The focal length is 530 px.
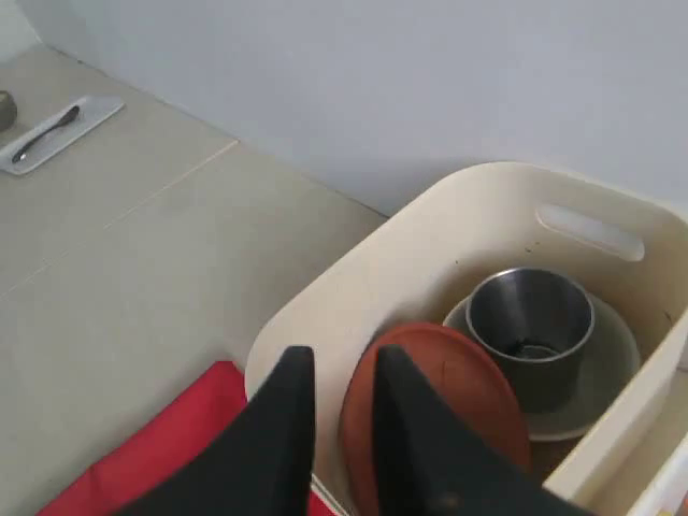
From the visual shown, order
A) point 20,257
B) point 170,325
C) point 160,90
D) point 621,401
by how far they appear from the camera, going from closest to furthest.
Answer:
point 621,401 → point 170,325 → point 20,257 → point 160,90

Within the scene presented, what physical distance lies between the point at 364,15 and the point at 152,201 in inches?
18.72

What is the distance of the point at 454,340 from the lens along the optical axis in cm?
33.3

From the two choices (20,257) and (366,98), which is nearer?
(366,98)

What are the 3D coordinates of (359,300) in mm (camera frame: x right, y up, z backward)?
(12, -44, -368)

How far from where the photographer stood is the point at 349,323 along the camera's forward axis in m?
0.37

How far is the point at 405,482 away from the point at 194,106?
0.87 meters

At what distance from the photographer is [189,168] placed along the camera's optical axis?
31.30 inches

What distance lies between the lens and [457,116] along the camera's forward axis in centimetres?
38.8

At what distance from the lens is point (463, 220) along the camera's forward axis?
1.306ft

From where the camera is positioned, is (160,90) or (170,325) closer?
(170,325)

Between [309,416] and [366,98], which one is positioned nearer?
[309,416]

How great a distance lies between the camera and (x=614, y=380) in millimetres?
337

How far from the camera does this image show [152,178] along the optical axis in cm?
80.5

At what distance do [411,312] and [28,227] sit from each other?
2.195 ft

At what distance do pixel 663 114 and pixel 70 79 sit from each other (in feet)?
4.25

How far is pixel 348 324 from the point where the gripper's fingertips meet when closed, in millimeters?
250

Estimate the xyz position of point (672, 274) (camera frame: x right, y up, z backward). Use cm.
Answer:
(19.2, -2.2, -31.0)

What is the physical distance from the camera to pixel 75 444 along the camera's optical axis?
0.49 meters

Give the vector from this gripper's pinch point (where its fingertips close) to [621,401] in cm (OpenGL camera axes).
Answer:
(12.0, -3.8, -11.2)

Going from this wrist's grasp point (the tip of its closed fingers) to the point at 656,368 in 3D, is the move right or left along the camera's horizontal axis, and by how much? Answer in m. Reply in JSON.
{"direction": "right", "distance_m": 0.148}

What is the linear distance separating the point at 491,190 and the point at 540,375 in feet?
0.44

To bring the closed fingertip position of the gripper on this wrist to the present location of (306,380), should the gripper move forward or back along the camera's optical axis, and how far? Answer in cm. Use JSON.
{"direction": "back", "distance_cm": 2.1}

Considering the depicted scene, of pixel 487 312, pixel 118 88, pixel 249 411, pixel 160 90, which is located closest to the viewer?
pixel 249 411

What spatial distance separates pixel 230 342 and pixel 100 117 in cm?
69.4

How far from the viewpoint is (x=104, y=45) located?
106.6cm

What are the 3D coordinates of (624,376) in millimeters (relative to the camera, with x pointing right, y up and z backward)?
(175, -87, -332)
